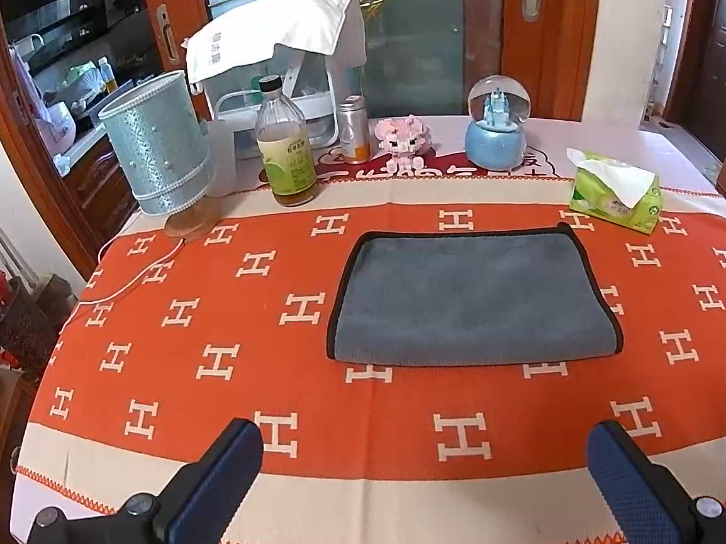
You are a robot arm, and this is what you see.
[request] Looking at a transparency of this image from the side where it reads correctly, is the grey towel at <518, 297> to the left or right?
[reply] right
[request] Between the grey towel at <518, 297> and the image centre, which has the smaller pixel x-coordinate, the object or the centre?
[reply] the centre
